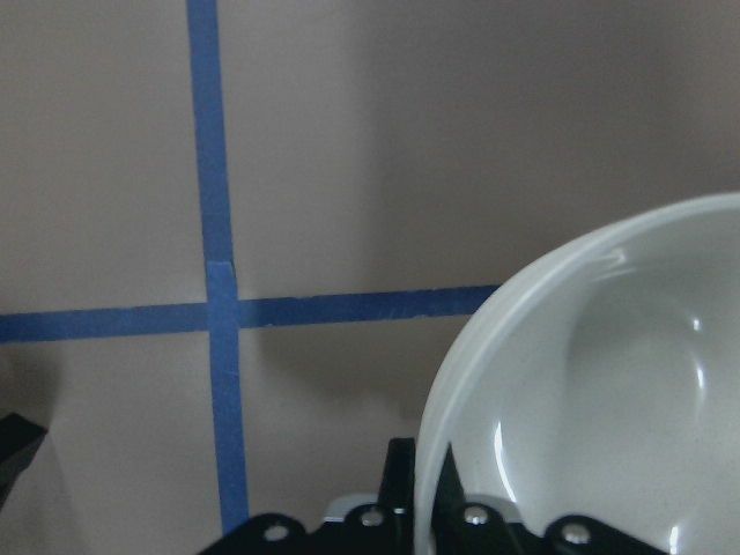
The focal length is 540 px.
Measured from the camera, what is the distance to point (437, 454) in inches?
5.67

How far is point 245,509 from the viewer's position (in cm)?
20.1

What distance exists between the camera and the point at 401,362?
0.653 ft

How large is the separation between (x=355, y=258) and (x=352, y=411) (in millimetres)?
57

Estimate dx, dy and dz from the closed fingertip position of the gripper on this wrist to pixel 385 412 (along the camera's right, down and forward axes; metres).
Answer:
(-0.008, -0.008, 0.040)

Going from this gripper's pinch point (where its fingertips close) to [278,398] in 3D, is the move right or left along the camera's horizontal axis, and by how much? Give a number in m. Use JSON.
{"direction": "left", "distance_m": 0.047}

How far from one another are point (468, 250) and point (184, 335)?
0.354ft

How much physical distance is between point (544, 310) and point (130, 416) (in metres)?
0.155

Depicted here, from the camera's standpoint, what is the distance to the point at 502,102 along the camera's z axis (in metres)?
0.192

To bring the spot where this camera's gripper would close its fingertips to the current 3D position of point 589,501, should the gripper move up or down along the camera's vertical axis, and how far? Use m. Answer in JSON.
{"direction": "down", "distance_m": 0.026}

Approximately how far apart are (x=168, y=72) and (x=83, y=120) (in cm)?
3.4

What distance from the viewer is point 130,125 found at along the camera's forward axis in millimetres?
186

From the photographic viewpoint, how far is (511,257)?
19.8 centimetres

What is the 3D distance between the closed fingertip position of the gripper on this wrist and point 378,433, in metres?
0.042

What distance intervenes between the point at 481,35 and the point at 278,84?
0.243 ft

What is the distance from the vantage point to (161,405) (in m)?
0.195

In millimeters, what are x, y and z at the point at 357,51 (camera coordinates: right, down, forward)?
(-5, -80, 188)

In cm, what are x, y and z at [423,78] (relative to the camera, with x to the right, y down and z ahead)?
(1.8, -7.1, 19.0)

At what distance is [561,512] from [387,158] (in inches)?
5.75

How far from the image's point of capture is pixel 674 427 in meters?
0.200

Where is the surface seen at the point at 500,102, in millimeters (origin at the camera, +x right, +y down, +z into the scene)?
(46, -64, 192)

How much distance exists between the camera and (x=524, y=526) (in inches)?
4.64
